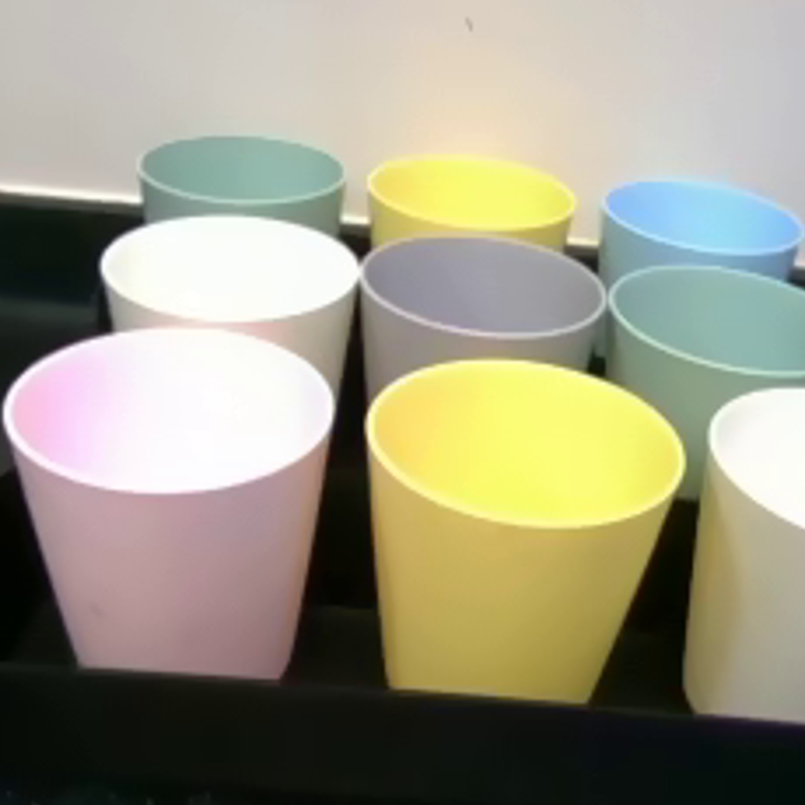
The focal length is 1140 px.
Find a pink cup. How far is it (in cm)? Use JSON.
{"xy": [166, 418], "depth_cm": 30.0}
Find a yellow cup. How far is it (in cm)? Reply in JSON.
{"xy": [523, 453], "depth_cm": 31.2}
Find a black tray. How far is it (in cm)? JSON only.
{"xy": [313, 733], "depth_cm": 27.1}
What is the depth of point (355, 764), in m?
0.28
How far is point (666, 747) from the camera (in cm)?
27.2
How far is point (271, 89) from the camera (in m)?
0.51
